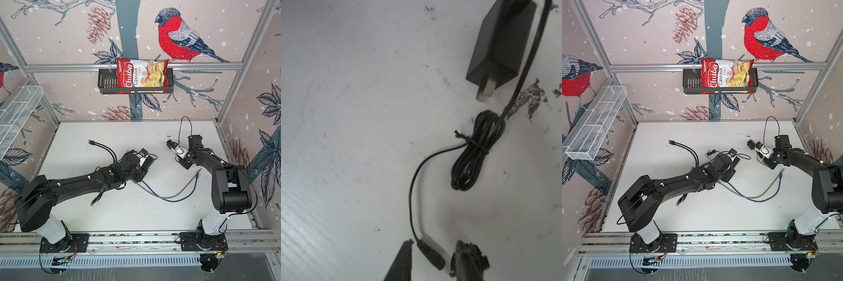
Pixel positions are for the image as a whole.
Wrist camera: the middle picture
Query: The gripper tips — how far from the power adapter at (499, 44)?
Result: 0.123 metres.
